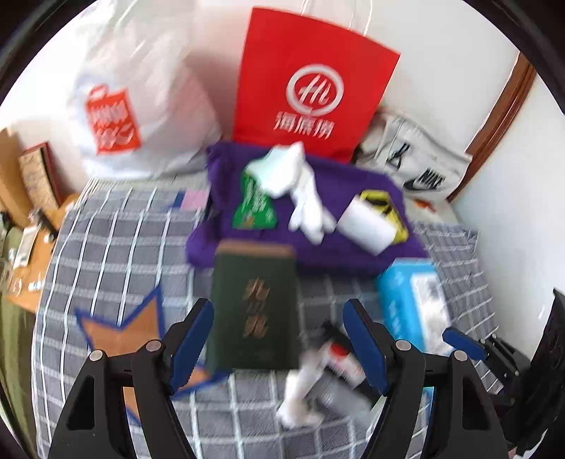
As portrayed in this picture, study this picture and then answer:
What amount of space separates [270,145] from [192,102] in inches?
6.23

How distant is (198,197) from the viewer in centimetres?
30.1

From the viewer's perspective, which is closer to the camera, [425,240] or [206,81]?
[206,81]

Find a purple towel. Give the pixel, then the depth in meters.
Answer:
[318,247], 0.297 meters

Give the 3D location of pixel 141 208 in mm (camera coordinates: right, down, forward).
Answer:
(-200, -54, 266)

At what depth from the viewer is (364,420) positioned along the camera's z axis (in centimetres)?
18.5

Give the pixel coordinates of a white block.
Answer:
[367,227]

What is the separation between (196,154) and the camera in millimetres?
296

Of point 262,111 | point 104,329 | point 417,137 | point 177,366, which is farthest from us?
point 417,137

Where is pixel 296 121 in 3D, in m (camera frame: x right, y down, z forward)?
(0.028, -0.199, 0.307)

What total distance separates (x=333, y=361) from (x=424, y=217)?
1.344ft

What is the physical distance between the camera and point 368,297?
0.910 feet

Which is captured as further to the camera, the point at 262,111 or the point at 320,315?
the point at 262,111

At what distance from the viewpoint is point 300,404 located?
0.176 m

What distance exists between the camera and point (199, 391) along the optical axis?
0.175m

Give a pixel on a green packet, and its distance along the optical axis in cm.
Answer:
[254,208], 29.5 cm

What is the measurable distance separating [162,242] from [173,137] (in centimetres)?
14.1

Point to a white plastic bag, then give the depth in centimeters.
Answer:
(141, 106), 17.1 centimeters

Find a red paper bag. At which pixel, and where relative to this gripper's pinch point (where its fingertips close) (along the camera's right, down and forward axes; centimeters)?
(314, 88), offset (5.2, -26.6, 12.7)

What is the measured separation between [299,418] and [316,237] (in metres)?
0.228

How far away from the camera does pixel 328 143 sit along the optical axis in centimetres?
34.7

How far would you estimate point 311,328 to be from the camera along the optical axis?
24.0 centimetres

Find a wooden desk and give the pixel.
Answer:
(40, 257)
